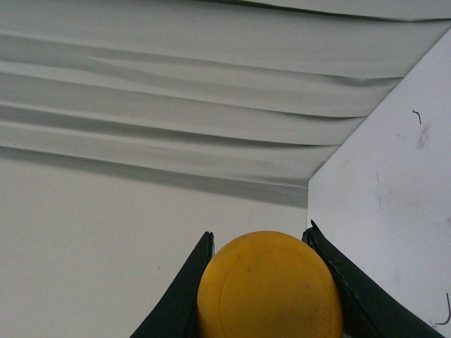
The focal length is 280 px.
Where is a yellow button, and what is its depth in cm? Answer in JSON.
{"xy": [266, 286], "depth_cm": 6.9}
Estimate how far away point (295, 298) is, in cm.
6.9
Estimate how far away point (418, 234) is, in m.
0.383
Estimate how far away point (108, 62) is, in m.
0.455
